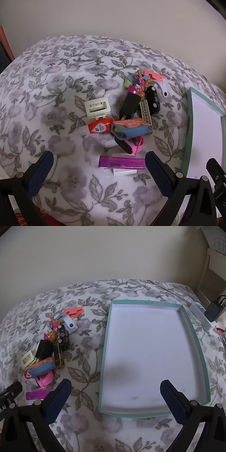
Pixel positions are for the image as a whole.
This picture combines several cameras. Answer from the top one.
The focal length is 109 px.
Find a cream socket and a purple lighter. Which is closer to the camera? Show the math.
Cream socket: at (97, 107), depth ≈ 22.5 cm
Purple lighter: at (121, 162), depth ≈ 16.4 cm
Comparison: 16.4 < 22.5
Answer: purple lighter
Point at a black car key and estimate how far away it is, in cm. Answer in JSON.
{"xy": [153, 100], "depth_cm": 22.1}
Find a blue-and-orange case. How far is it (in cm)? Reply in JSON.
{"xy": [130, 131], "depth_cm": 17.1}
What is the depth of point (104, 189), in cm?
17.4
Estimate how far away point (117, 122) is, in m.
0.18
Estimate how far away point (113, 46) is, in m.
0.38
